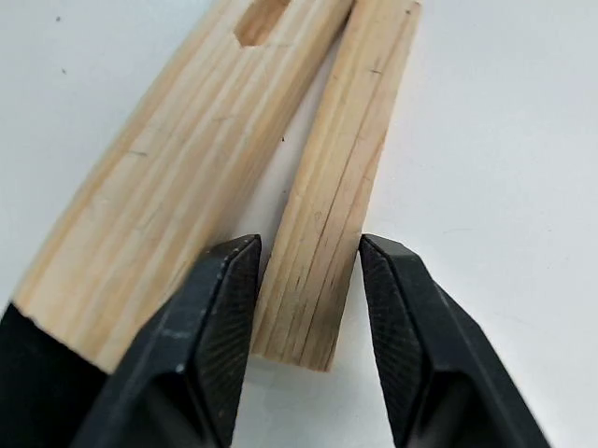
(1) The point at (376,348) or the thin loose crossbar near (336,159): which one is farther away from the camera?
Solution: The thin loose crossbar near (336,159).
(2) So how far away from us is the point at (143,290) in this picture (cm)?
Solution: About 8.1 cm.
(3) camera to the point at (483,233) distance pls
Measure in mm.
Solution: About 109 mm.
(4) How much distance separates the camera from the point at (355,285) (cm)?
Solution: About 10.5 cm.
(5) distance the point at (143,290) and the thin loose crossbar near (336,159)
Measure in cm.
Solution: About 7.4 cm.
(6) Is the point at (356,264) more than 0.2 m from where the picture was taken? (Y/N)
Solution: N.
